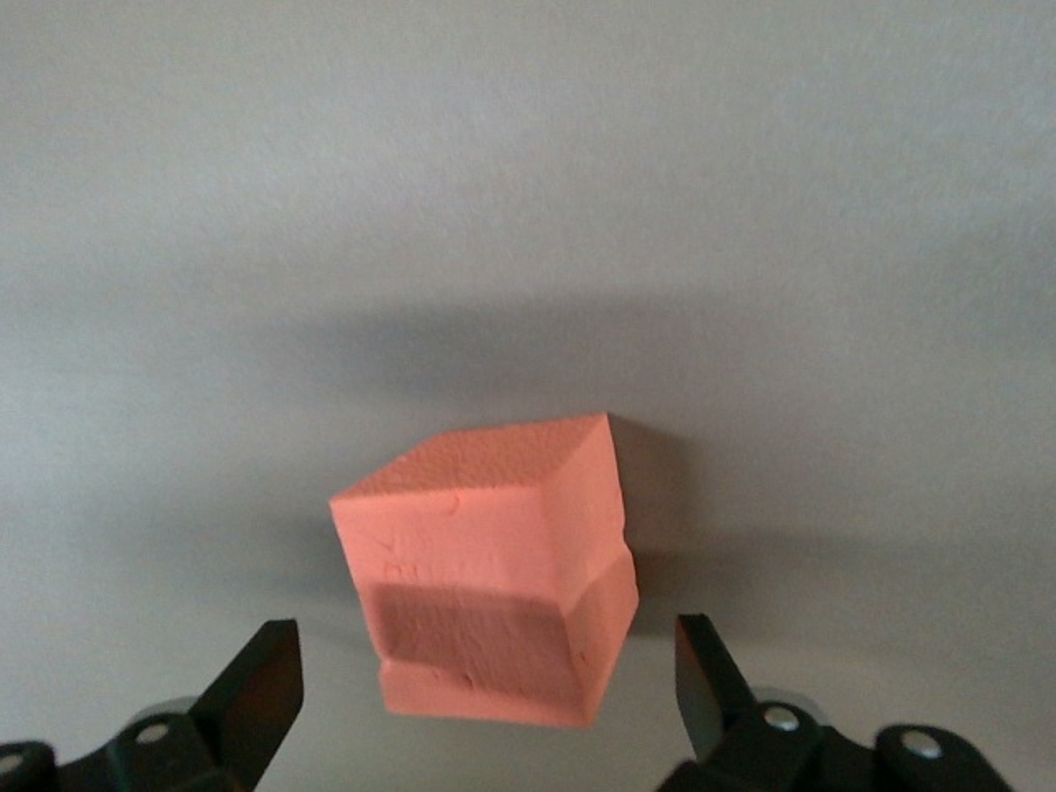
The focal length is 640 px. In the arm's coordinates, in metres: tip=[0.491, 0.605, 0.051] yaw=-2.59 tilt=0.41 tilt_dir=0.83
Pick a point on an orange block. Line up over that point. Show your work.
Orange block: at (495, 570)
Going straight down, the gripper lands at: (490, 630)
Offset right in the image: about 0.010 m
Offset up in the image: about 0.027 m
Image right, in the arm's axes = (cos(yaw), sin(yaw)) = (cos(-2.59), sin(-2.59)) = (-0.852, -0.524)
Image up, in the arm's axes = (-sin(yaw), cos(yaw)) = (0.524, -0.852)
Move = offset right * image right + offset up * image up = 0.010 * (-0.852, -0.524) + 0.027 * (0.524, -0.852) = (0.006, -0.028) m
Target = tip + move = (0.491, 0.605) + (0.006, -0.028) = (0.497, 0.577) m
Length of the move = sqrt(0.006^2 + (-0.028)^2) = 0.029 m
Lined up already (within 0.02 m)? 0.029 >= 0.02, so no
